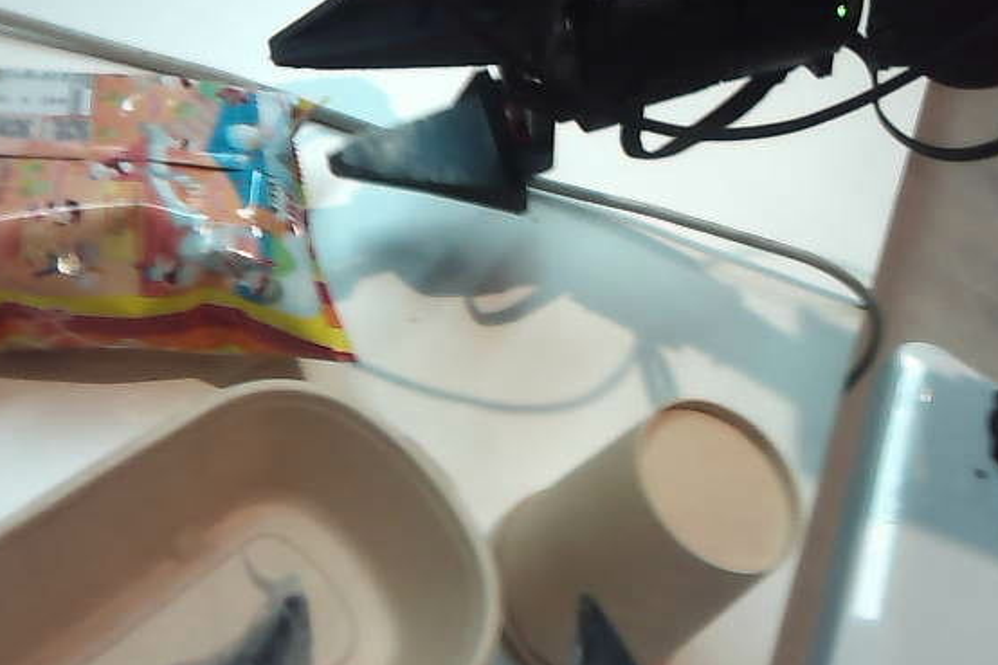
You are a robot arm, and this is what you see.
In this image, the depth of the paper cup is roughly 0.225m.
Lengthwise, the paper cup comes in at around 0.113m.
Measured across, the paper cup comes to 0.058m.
